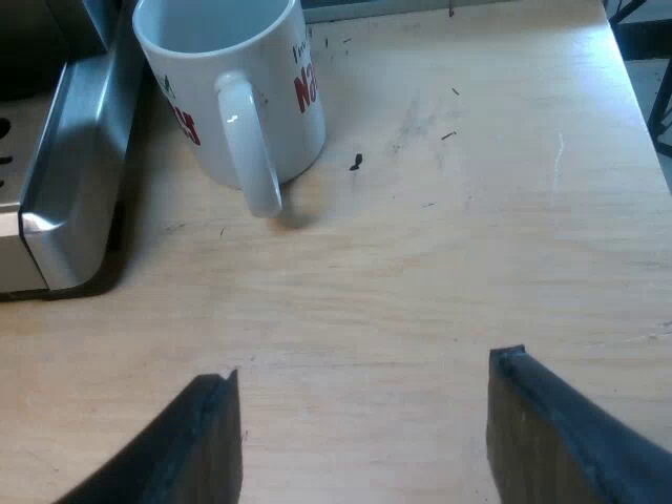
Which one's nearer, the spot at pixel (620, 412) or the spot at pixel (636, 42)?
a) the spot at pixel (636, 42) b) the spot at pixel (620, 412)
b) the spot at pixel (620, 412)
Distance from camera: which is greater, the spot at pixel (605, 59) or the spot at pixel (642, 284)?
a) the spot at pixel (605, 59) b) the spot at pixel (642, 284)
a) the spot at pixel (605, 59)
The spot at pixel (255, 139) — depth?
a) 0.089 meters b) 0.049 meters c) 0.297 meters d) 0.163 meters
c) 0.297 meters
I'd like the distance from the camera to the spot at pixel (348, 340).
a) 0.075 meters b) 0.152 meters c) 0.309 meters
c) 0.309 meters
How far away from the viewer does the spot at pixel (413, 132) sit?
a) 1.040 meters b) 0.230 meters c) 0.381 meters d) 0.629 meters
c) 0.381 meters
